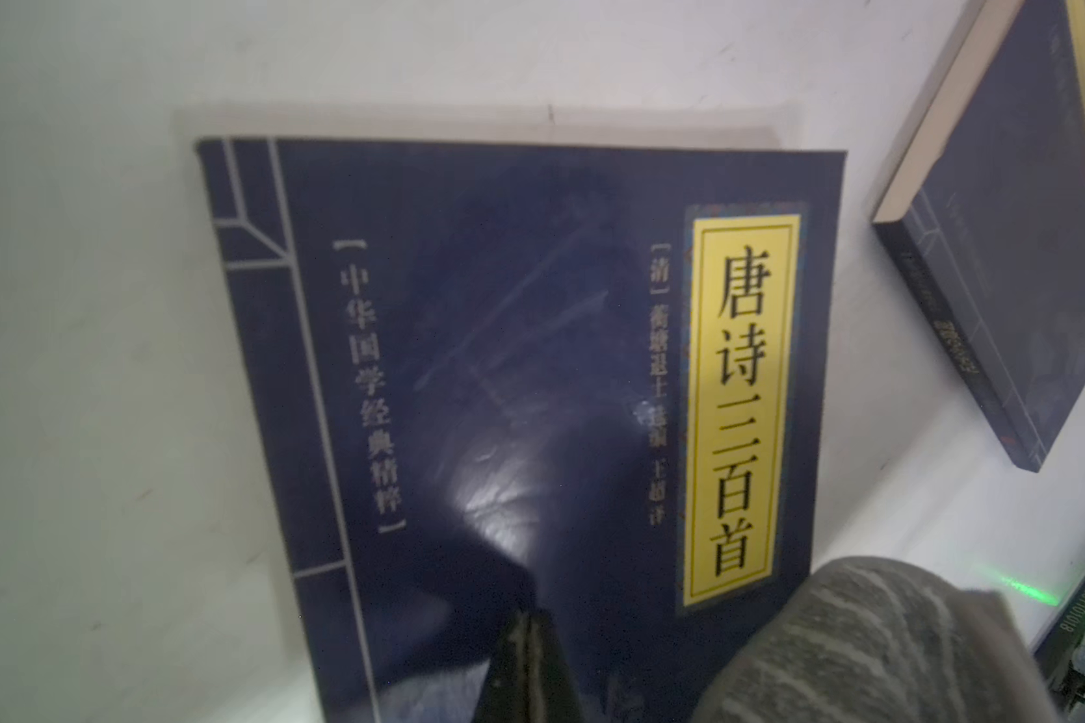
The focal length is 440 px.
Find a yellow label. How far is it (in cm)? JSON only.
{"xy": [743, 280], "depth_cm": 10.1}
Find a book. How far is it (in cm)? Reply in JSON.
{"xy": [535, 329], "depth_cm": 8.6}
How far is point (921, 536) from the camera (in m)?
0.191
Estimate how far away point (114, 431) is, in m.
0.069
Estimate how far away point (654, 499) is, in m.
0.107
